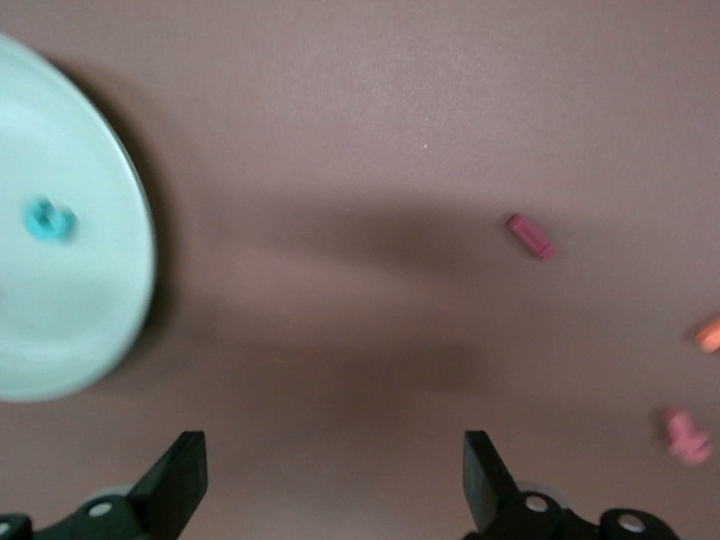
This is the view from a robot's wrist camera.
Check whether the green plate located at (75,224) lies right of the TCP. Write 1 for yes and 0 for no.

0

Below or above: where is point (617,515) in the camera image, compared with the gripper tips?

In the camera image, point (617,515) is below the gripper tips.

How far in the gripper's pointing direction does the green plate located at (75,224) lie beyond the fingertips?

8.4 centimeters more.

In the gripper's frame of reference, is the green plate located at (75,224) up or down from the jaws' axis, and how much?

Shift 8.3 centimeters up.

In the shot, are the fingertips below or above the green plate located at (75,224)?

The fingertips appear below the green plate located at (75,224) in the shot.

